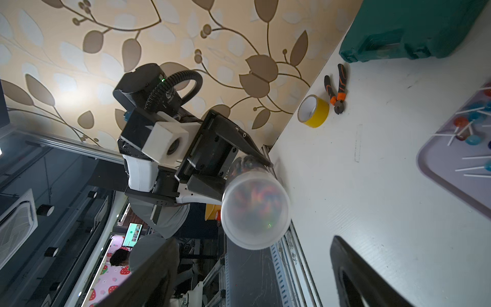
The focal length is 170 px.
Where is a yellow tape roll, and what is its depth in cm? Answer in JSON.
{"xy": [316, 116], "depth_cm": 52.2}
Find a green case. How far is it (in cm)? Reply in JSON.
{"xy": [416, 29], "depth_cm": 31.3}
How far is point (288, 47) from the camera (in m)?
0.63
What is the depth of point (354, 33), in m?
0.44
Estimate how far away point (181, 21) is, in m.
0.55
